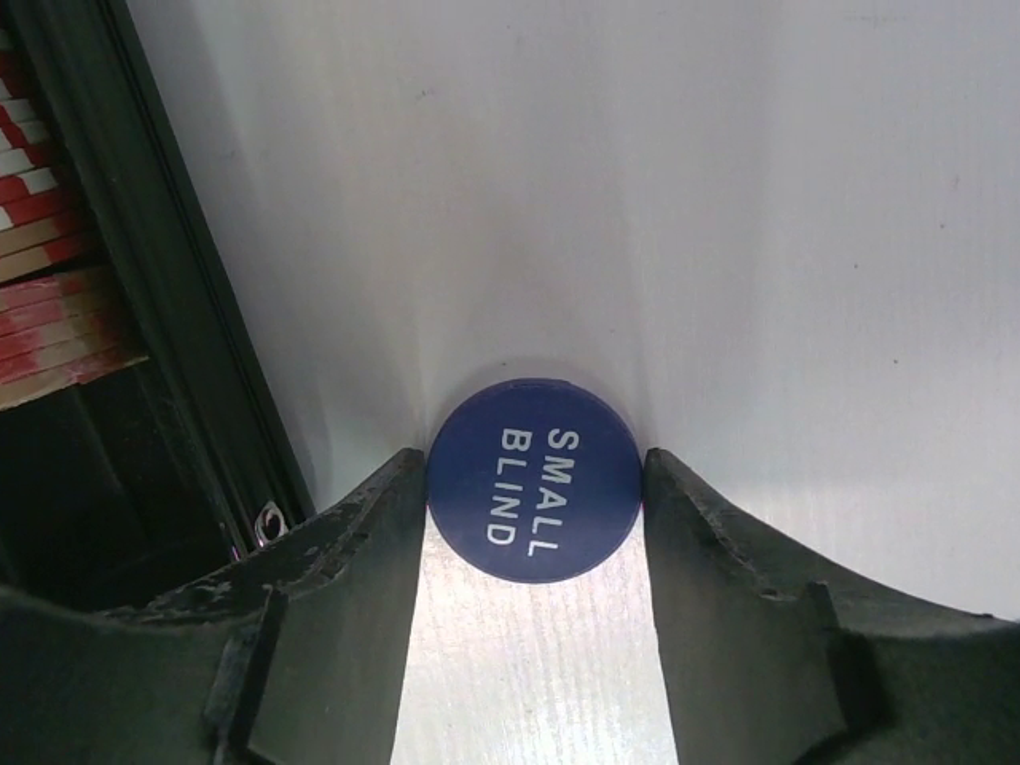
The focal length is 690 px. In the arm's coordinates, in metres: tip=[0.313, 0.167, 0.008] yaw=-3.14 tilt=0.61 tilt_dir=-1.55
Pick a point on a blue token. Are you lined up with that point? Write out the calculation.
Blue token: at (534, 455)
Going straight down, the gripper lands at: (535, 460)
Offset right in the picture ≈ 0.000 m
Offset up in the picture ≈ 0.003 m
Picture right, in the arm's axes = (cos(yaw), sin(yaw)) = (cos(-3.14), sin(-3.14)) = (-1.000, -0.002)
Picture up, in the arm's axes = (-sin(yaw), cos(yaw)) = (0.002, -1.000)
Move = offset right · picture right + offset up · picture up = 0.000 · (-1.000, -0.002) + 0.003 · (0.002, -1.000) = (0.000, -0.003) m
Goal = tip + move = (0.313, 0.167) + (0.000, -0.003) = (0.313, 0.164) m
Length of the move = √(0.000² + (-0.003)²) = 0.003 m
Lined up (within 0.02 m)? 0.003 < 0.02, so yes
